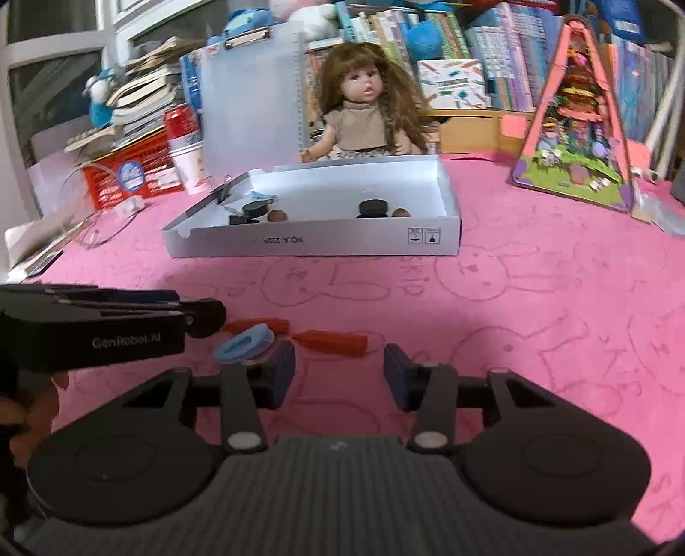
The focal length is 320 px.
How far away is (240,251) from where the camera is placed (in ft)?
0.985

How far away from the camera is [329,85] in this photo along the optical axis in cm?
44.6

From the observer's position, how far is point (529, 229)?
0.283 meters

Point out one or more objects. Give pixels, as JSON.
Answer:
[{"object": "blue ring", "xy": [244, 344]}]

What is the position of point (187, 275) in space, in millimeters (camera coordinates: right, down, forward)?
(-148, 3, 291)

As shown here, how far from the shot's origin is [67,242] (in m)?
0.504

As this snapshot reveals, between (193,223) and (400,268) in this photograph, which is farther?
(193,223)

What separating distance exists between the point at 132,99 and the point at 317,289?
0.666 metres

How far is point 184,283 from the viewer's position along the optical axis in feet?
0.920

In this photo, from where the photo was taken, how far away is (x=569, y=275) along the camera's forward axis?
21.2 cm

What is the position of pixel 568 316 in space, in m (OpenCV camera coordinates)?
(0.158, 0.030, 0.176)

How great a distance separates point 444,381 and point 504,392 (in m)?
0.018

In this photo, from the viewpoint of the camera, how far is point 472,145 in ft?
1.718

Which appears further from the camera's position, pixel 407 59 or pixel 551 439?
pixel 407 59

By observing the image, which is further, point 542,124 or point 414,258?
point 542,124

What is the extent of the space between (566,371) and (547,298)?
69 mm

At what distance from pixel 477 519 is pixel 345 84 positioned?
0.521 metres

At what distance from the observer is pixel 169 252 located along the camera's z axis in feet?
1.062
